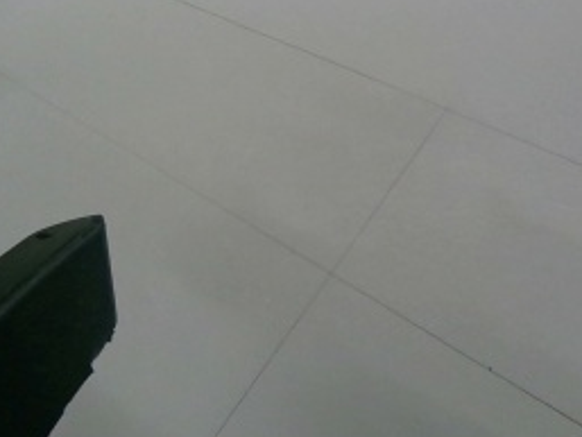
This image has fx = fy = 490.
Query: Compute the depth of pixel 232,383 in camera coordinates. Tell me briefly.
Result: Approximately 17.6 cm.
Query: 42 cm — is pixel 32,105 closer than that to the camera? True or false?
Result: True.
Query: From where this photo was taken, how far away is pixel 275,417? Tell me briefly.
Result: Its depth is about 16.8 cm.
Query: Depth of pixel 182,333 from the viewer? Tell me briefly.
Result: It's 18.8 cm away.
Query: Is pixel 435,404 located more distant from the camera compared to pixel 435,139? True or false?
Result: False.
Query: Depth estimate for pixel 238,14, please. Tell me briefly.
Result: 26.8 cm or so.
